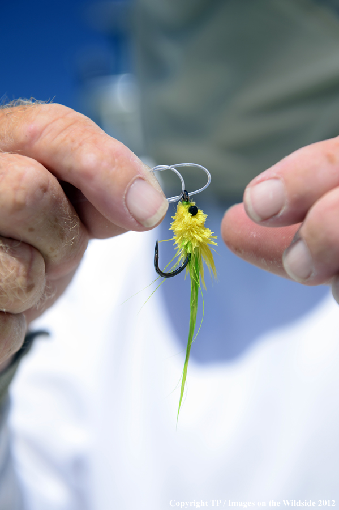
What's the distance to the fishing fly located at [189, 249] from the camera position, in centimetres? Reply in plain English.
The range from the camera to the fishing fly located at [189, 249] is 10.9 centimetres.

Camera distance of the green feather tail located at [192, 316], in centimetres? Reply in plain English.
The range from the camera to the green feather tail located at [192, 316] is 11.4 centimetres.

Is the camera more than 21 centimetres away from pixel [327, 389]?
nope

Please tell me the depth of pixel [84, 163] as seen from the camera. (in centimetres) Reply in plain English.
Looking through the camera, pixel [84, 163] is about 8.8 centimetres away.

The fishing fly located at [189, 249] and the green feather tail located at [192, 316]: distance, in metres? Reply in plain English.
The estimated distance from the green feather tail located at [192, 316] to the fishing fly located at [189, 249] is 0.021 metres.

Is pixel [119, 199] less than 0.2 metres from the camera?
yep

